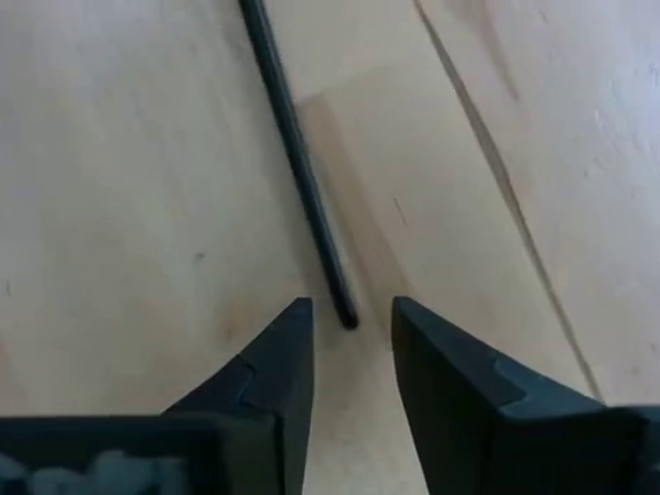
### Along the viewing direction, how far away is the spot at (542,136)?
A) 2.5 in
B) 4.7 in
C) 1.3 in
B) 4.7 in

### Guess how far the spot at (598,370) is from the lens.
A) 12.6 in
B) 4.6 in
C) 7.7 in
D) 20.8 in
B) 4.6 in

### Calculate the distance from the spot at (272,215) to the spot at (190,248).
A) 0.9 in
B) 1.5 in
A) 0.9 in

### Looking at this photo, what's the depth of the spot at (190,248)?
A) 2.4 in
B) 0.7 in
C) 4.5 in
D) 1.3 in
C) 4.5 in

### So is the spot at (147,363) further from the camera than 8 in, would you say?
A) No
B) Yes
A) No

### Please compute the straight-line distance between the spot at (106,135) and the spot at (147,363).
A) 7.9 in
B) 4.3 in
C) 2.3 in
C) 2.3 in

